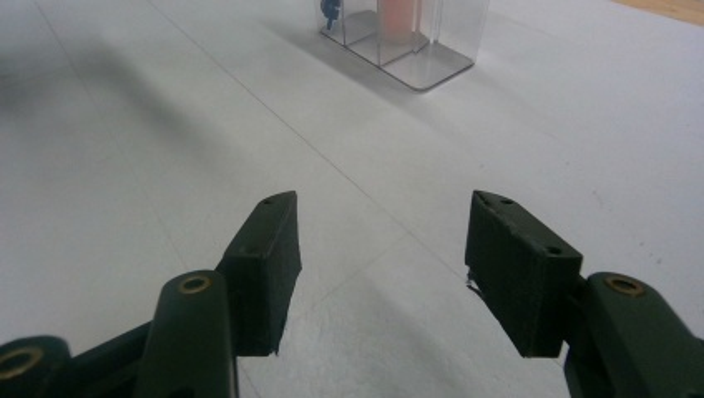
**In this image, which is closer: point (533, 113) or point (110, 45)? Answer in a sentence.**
The nearer one is point (533, 113).

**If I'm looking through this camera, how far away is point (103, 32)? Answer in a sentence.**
I'd say 13.2 in.

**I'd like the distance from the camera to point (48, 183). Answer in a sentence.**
It's roughly 8.3 in from the lens.

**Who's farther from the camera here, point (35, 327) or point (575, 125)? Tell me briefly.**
Point (575, 125).

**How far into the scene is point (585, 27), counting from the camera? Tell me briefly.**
Somewhere near 11.2 in.

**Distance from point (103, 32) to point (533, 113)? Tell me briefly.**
Best guess: 14.8 in.

